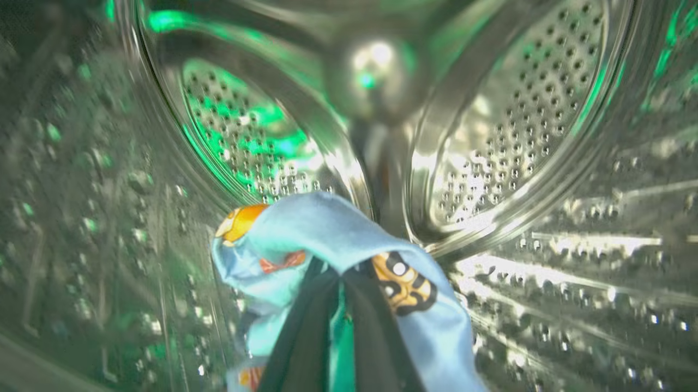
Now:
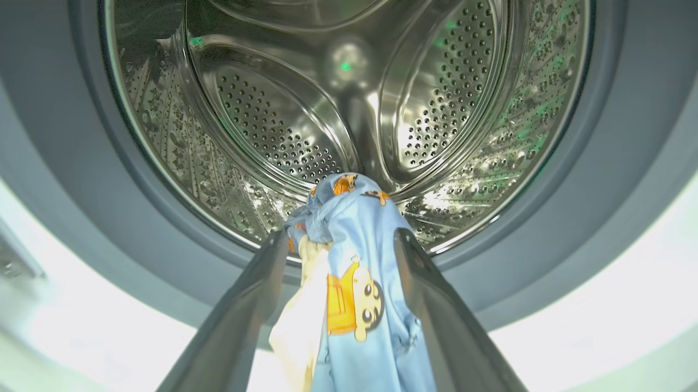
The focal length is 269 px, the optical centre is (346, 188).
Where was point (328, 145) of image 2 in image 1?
[330, 180]
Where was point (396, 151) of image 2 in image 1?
[428, 200]
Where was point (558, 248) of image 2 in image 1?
out of view
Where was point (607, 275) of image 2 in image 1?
out of view
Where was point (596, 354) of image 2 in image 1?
out of view
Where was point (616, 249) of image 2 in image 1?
out of view
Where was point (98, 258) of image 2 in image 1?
out of view
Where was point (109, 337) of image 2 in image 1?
out of view
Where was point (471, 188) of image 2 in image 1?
[536, 278]
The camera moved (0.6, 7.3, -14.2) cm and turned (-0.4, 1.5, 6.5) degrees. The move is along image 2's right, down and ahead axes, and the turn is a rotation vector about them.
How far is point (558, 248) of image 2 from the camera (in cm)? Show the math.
Same point in image 1: out of view, so can't triangulate
Estimated depth ≈ 15.7 cm
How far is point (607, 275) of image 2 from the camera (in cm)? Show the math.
Same point in image 1: out of view, so can't triangulate
Estimated depth ≈ 15.6 cm
